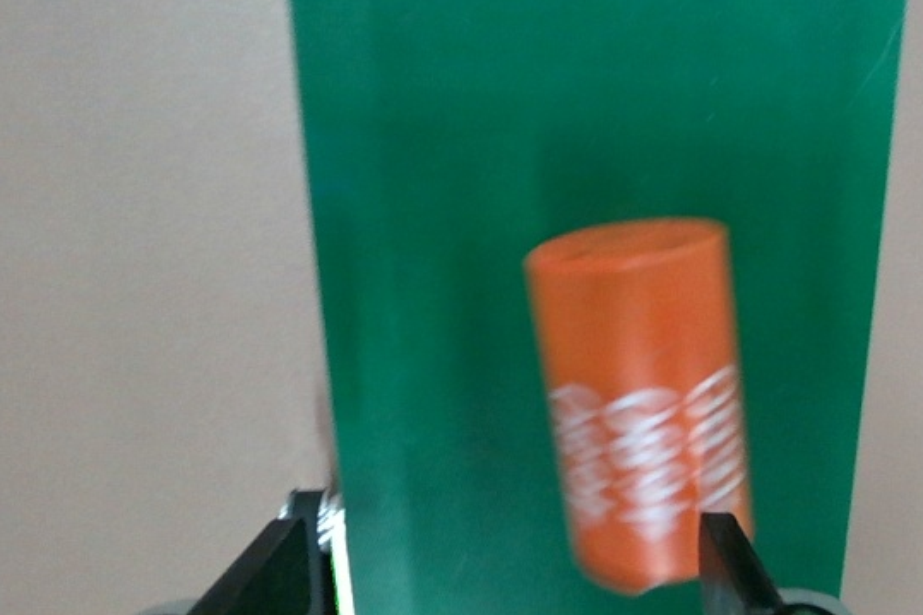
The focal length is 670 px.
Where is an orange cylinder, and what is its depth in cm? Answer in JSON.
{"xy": [643, 400], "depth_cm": 15.7}
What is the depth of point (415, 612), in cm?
19.2
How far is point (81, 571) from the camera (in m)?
0.252
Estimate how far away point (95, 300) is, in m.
0.228
